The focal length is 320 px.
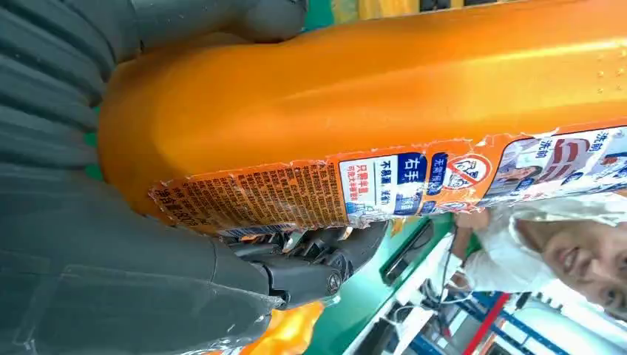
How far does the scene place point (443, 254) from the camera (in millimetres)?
831

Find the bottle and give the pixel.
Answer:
(370, 89)
